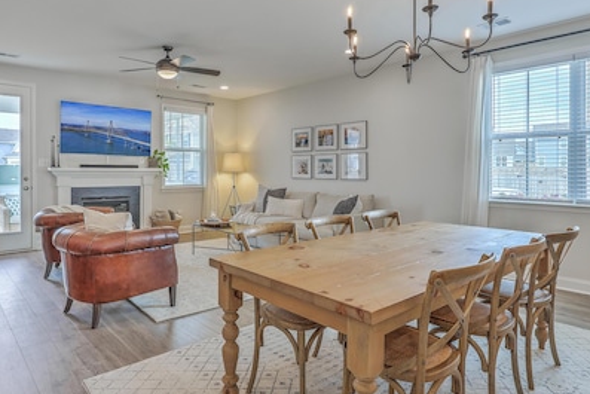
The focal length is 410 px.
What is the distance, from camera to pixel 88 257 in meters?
3.03

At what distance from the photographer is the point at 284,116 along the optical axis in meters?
7.04

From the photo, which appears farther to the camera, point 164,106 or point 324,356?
point 164,106

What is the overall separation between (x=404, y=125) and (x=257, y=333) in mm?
3931

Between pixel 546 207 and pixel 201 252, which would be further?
pixel 201 252

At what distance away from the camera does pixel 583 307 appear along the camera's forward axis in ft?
11.8

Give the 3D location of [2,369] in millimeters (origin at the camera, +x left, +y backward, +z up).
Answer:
(1744, -2425, -1020)

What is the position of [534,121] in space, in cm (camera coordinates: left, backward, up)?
(-247, -422, 79)

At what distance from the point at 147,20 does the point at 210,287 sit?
2669mm

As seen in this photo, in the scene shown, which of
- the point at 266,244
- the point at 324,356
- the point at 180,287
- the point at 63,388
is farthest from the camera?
the point at 266,244

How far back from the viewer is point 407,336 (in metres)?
1.81

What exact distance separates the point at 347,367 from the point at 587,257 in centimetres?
342

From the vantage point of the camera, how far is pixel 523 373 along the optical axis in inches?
96.4

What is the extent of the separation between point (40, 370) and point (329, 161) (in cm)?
469

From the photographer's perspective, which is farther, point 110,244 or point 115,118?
point 115,118

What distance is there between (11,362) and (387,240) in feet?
8.06

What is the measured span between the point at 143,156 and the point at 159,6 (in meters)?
3.63

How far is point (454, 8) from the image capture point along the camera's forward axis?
351cm

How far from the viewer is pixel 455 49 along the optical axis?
183 inches

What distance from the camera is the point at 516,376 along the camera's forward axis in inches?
85.2

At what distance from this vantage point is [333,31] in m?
4.16

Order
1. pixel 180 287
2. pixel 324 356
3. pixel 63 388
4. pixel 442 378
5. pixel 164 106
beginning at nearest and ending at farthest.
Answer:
pixel 442 378 < pixel 63 388 < pixel 324 356 < pixel 180 287 < pixel 164 106

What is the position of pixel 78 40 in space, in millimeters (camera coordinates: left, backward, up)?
(2433, -4392, 1753)
